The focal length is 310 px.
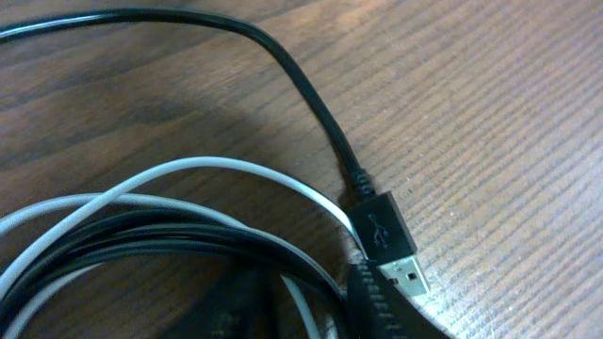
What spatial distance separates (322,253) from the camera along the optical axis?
0.10 meters

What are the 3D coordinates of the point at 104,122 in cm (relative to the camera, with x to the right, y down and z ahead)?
(-6.4, -1.5, 9.7)

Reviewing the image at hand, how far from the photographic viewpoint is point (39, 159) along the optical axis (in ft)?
0.31

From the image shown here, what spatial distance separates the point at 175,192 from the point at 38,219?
0.133 feet

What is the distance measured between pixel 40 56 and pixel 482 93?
155 mm

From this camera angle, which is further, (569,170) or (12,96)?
(569,170)

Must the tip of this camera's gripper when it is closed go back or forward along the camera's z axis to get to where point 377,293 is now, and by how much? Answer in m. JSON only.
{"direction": "back", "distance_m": 0.023}

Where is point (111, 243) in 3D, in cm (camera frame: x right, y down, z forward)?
(-5.6, 2.1, 8.8)

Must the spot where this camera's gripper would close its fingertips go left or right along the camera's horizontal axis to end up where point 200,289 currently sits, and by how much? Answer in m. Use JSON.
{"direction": "left", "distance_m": 0.032}

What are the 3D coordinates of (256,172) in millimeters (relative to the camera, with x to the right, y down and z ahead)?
(-16, 1, 102)

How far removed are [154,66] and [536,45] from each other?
14.7 centimetres

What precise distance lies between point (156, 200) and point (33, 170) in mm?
38

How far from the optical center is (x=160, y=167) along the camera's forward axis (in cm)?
9.8

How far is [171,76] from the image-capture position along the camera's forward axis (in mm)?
101

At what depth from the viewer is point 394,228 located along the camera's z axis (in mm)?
95

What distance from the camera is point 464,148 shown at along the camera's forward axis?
0.377ft

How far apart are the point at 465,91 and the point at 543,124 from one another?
3.6 cm

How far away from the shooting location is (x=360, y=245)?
0.334ft

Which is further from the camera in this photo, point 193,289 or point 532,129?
point 532,129

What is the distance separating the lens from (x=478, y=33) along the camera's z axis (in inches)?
4.73

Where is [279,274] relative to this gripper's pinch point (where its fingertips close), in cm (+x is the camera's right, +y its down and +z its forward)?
(-0.7, -0.1, 0.1)

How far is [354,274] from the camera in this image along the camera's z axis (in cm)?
9.3

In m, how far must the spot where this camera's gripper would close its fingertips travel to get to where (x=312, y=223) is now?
0.02

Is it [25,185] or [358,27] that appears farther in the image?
[358,27]

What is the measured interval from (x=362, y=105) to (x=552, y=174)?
0.08m
